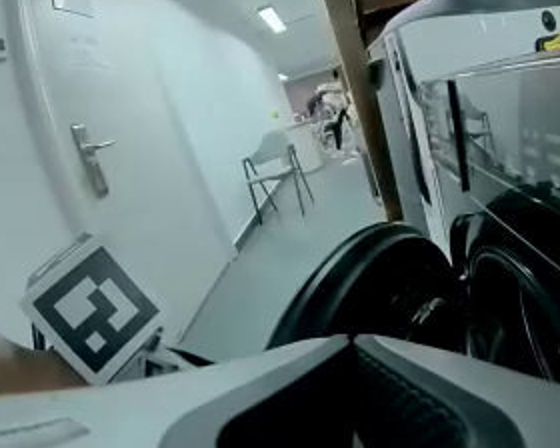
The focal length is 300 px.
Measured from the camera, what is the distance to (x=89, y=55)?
1344 mm

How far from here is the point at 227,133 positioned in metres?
2.92

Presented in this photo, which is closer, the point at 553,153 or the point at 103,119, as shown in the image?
the point at 553,153

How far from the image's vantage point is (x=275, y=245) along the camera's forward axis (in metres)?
2.37

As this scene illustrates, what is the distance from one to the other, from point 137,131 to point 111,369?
5.851 ft

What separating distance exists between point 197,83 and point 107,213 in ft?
5.47

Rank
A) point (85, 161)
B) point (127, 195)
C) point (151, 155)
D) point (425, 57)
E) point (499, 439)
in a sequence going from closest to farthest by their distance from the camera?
point (499, 439)
point (425, 57)
point (85, 161)
point (127, 195)
point (151, 155)

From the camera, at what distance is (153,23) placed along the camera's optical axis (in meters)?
1.96

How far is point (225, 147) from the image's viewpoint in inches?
109.91

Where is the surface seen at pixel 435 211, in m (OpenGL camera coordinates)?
(0.471, 0.034, -0.838)

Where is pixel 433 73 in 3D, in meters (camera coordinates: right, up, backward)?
(0.364, 0.373, -0.615)

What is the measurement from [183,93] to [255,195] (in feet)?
4.14

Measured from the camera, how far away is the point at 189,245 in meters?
1.92

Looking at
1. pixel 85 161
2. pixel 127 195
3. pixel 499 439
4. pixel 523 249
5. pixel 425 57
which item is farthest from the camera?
pixel 127 195

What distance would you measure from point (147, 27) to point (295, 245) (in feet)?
6.27

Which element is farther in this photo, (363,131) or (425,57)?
(363,131)

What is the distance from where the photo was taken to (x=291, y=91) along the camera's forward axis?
424.1 centimetres

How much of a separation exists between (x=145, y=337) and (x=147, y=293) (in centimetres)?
2.5

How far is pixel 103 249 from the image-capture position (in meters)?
0.17

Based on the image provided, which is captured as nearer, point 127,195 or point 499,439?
point 499,439

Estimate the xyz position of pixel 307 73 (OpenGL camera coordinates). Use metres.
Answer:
(0.328, 2.215, -4.102)

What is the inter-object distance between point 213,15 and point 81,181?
2914 millimetres

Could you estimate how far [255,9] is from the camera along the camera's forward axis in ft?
11.91
